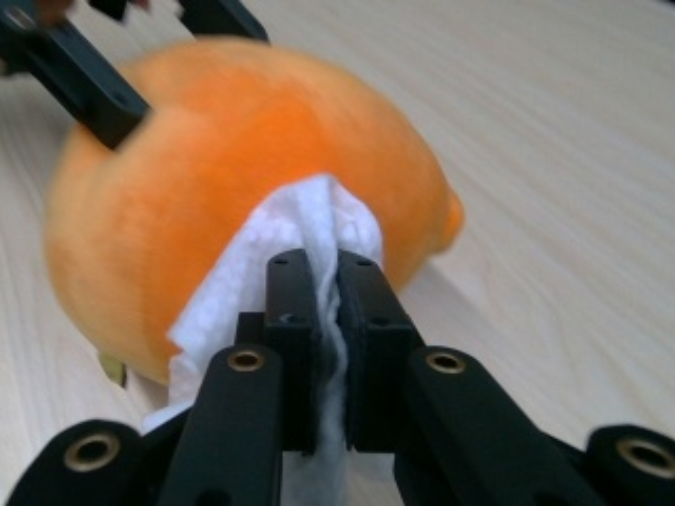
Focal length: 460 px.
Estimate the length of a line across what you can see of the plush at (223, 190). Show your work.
True size ~ 12.0 cm
Endpoints: (48, 262), (403, 118)
Size in the image = sqrt((403 - 48)**2 + (262 - 118)**2) = 383 px
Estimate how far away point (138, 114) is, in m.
0.131
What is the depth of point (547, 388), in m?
0.179
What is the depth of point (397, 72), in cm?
31.8
